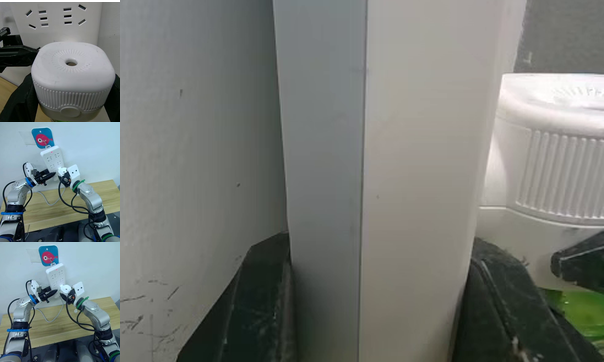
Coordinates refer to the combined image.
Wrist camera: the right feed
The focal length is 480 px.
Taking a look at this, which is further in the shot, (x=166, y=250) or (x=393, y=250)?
(x=166, y=250)

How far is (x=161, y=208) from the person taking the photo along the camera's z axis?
3.54 inches

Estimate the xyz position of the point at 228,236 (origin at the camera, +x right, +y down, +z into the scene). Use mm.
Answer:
(-30, 13, 107)

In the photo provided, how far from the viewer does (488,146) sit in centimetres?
7.0

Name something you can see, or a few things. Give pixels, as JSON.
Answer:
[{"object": "green bottle", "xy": [592, 317]}]

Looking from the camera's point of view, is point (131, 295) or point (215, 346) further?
point (131, 295)

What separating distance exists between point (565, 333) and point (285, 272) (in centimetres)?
4.1

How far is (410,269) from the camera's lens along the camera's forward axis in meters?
0.07

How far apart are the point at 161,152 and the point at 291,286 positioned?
36mm

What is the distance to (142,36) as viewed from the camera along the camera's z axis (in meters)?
0.08

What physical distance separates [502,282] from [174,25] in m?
0.07

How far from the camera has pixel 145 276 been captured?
90mm

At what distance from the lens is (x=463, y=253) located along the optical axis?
73 mm

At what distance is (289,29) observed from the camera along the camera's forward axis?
0.06m

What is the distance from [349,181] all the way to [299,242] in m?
0.01

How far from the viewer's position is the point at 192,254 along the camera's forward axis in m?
0.10

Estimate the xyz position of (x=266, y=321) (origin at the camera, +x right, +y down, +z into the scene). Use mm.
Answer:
(-13, 20, 66)
